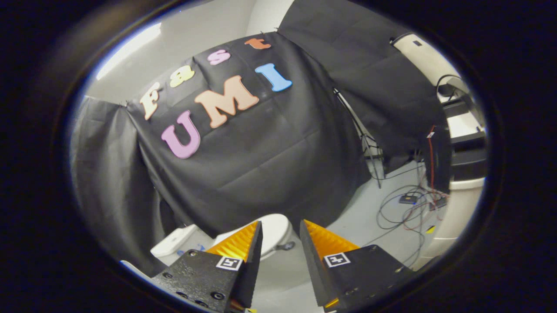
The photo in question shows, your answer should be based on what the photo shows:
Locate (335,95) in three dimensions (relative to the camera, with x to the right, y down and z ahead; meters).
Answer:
(0.406, -0.558, 0.912)

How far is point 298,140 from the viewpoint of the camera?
798 mm

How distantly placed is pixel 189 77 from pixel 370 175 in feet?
5.57

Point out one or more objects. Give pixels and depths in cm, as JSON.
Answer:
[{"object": "pale floor", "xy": [370, 208], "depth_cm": 67.8}]

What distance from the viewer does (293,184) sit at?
78.5 centimetres

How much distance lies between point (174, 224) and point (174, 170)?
0.41 metres

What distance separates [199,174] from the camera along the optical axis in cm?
69.4

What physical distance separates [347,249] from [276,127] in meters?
0.78

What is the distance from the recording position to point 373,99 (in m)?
0.74

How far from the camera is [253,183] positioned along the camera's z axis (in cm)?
74.8

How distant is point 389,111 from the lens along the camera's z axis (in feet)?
2.30

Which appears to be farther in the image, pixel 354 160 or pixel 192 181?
pixel 354 160

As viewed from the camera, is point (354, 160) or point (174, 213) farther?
point (354, 160)

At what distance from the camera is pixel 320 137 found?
816 millimetres

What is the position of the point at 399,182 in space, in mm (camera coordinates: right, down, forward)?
(808, 182, 696)

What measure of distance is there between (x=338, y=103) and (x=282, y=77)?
0.47 metres

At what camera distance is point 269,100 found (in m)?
0.80
